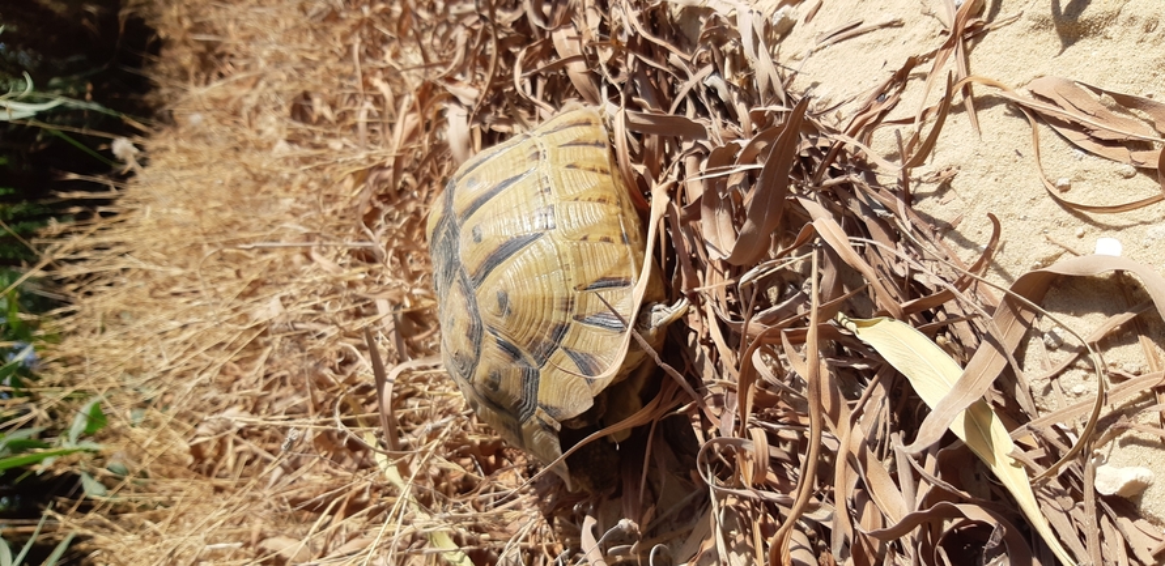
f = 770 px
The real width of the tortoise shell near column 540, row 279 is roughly 11 cm.
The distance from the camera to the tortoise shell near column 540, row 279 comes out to 37 cm.
